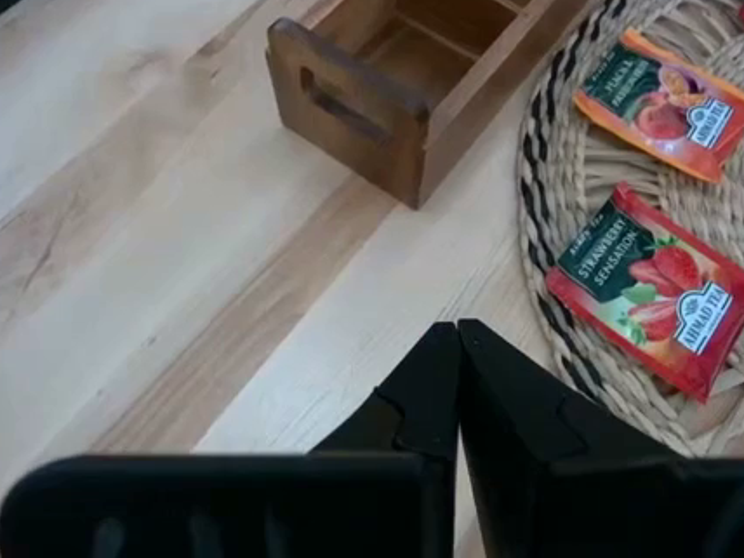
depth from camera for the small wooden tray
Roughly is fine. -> about 28 cm
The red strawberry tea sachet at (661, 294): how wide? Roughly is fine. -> about 8 cm
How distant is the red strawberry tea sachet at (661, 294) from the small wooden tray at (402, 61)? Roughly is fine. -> about 16 cm
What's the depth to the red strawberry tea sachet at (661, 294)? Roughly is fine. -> about 23 cm
